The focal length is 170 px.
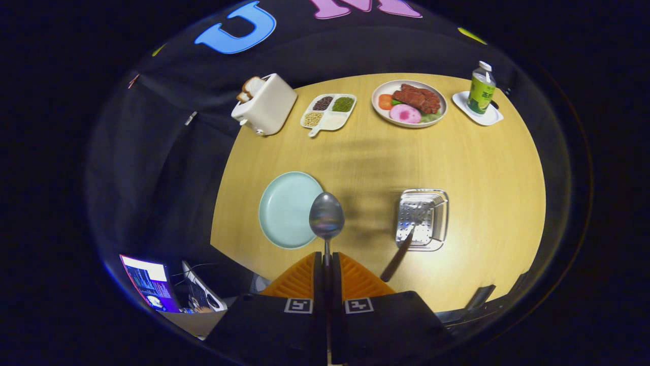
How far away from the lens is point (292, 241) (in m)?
0.373

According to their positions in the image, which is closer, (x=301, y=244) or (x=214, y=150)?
(x=301, y=244)

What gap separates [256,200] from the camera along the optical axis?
475mm

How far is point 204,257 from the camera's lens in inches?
28.40

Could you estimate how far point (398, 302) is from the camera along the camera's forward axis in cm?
6.0

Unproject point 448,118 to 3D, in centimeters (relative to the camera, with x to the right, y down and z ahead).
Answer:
(30.9, -21.1, 30.9)

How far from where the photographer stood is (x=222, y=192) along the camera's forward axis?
0.578 meters

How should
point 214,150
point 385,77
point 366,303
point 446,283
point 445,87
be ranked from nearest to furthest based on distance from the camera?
point 366,303, point 446,283, point 445,87, point 385,77, point 214,150

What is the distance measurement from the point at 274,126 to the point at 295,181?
0.253 m

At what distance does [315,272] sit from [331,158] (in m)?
0.344

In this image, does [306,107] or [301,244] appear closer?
[301,244]

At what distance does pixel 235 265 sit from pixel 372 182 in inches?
42.57

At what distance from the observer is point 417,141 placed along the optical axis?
0.332 m

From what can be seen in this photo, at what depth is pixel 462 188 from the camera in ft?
0.850

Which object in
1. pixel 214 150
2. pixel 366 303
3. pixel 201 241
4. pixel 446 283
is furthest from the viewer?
pixel 214 150

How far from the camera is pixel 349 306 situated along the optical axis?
61 millimetres

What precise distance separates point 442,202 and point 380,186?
0.136m

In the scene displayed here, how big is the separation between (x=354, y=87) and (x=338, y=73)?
0.445ft

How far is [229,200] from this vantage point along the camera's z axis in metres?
0.539

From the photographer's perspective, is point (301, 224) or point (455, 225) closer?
point (455, 225)

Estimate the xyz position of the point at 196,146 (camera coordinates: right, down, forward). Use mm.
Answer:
(-794, -300, 731)

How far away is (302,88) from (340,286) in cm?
78.1

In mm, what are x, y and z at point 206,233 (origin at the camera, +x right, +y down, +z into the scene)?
(-736, 299, 773)
